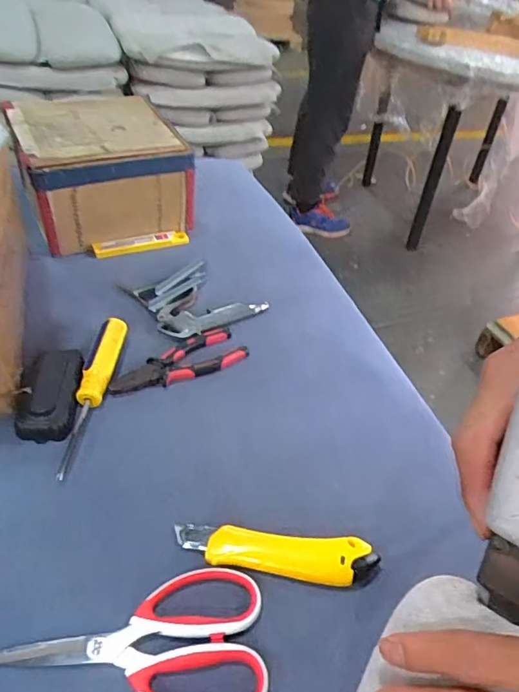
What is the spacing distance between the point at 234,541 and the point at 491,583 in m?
0.227

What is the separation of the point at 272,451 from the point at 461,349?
1.507m

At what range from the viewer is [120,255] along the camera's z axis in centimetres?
71.6

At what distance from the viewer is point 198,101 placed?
5.174 ft

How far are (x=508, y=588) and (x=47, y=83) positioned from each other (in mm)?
1577

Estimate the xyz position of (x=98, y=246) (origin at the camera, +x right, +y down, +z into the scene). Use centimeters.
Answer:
(-22.1, -13.7, 71.0)

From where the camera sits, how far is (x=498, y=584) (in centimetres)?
24.1

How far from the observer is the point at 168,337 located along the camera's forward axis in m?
0.598

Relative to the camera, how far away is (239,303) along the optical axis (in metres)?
0.648

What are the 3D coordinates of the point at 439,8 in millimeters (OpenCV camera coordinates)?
(666, -1250, 1906)

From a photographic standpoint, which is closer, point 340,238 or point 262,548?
point 262,548

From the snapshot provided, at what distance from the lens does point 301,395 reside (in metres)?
0.571

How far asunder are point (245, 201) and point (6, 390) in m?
0.536

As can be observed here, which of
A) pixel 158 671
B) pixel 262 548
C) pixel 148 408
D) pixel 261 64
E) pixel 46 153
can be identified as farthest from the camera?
pixel 261 64

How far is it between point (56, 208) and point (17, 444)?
12.68 inches

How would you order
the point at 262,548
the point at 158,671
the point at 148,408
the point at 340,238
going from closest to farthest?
1. the point at 158,671
2. the point at 262,548
3. the point at 148,408
4. the point at 340,238

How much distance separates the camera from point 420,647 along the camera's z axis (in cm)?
23.8

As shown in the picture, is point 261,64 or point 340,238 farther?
point 340,238

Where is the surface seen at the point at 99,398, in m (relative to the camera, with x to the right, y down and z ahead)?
(-0.159, 0.052, 0.512)

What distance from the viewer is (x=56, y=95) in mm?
1436

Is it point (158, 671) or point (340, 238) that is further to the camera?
point (340, 238)

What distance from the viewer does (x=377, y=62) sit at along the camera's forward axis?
2072 mm

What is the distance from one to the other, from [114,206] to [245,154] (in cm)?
116.1
